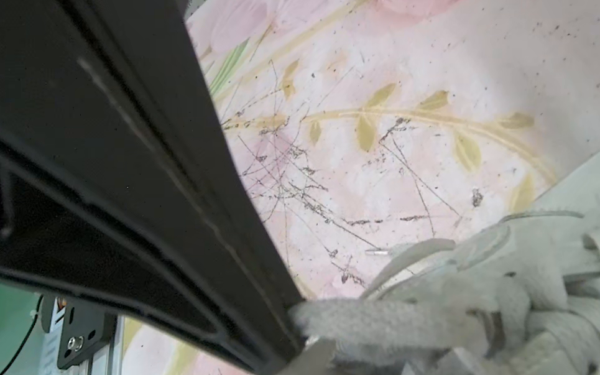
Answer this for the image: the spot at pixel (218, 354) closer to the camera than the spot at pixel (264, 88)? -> Yes
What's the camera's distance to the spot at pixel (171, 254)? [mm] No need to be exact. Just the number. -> 78
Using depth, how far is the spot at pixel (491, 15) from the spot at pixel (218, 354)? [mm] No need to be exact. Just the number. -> 245
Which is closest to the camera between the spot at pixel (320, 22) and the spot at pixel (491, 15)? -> spot at pixel (491, 15)
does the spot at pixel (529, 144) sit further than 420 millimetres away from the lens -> No
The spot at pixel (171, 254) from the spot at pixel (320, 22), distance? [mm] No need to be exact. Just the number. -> 330
